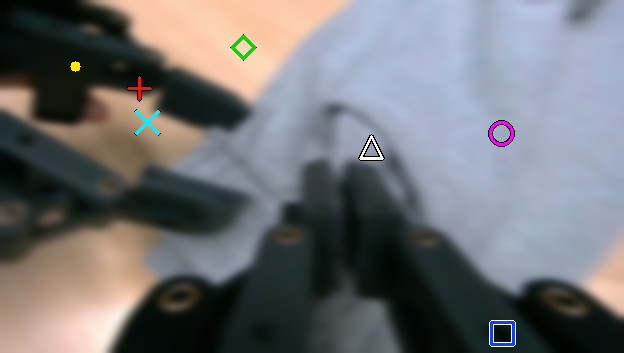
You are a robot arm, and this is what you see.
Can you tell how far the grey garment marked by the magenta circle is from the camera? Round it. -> Roughly 17 centimeters.
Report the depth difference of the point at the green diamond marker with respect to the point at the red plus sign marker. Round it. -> Roughly 9 centimeters.
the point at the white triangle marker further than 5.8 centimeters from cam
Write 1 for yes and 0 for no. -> 1
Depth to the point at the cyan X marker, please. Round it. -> Roughly 19 centimeters.
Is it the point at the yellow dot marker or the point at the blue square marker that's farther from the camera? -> The point at the yellow dot marker.
